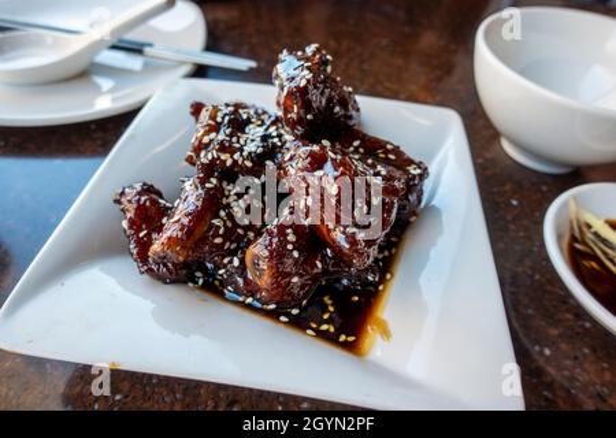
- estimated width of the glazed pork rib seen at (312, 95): 3 centimetres
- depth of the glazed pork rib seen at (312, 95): 34 centimetres
